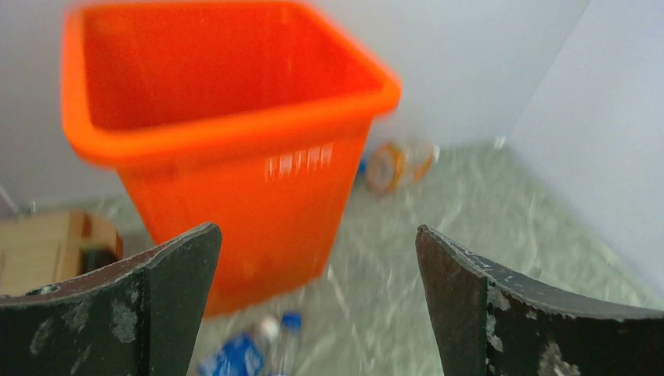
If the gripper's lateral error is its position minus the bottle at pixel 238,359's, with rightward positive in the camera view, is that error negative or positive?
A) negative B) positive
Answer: B
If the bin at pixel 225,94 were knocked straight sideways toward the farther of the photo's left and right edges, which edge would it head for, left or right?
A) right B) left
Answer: A
